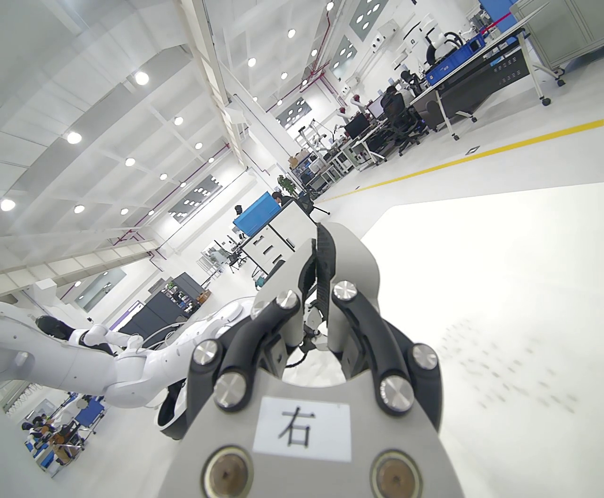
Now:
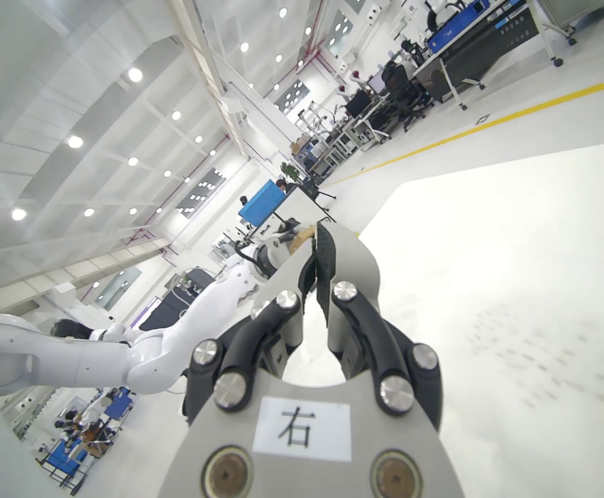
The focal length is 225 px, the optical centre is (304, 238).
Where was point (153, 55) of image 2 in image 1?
[161, 61]
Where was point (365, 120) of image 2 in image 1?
[363, 141]
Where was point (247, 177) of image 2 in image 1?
[244, 187]
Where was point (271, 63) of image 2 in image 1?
[276, 80]
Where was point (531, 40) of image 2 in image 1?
[522, 80]
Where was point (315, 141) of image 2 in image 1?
[313, 157]
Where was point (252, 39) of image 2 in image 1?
[260, 55]
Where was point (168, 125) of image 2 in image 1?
[169, 130]
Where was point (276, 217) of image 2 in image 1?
[270, 229]
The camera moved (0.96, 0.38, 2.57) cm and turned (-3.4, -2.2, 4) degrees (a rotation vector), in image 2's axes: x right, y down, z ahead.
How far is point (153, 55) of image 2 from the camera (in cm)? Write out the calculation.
In image 1: (161, 61)
Lens distortion: too large to triangulate
Depth ≈ 290.8 cm
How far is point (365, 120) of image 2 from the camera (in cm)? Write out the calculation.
In image 1: (363, 141)
Lens distortion: small
With the camera's turn undone = (363, 141) rotated by (3.4, 2.2, -4) degrees = (366, 119)
Disparity in x = 366 - 365 = 1 px, too small to triangulate
Depth ≈ 500.7 cm
